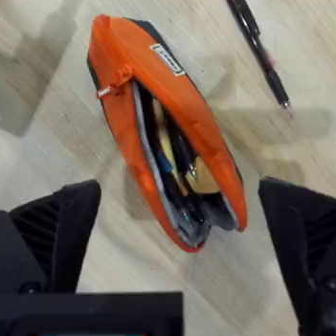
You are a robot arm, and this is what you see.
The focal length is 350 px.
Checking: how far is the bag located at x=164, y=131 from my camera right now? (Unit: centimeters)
33.4 centimeters
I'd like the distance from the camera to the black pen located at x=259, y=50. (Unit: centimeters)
35.2 centimeters
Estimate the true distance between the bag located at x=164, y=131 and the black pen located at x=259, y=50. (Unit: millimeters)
129 millimeters
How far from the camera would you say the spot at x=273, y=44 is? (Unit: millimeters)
356 millimeters
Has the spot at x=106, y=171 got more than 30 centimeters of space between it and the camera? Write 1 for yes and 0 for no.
1
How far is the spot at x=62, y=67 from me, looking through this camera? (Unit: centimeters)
36.7 centimeters
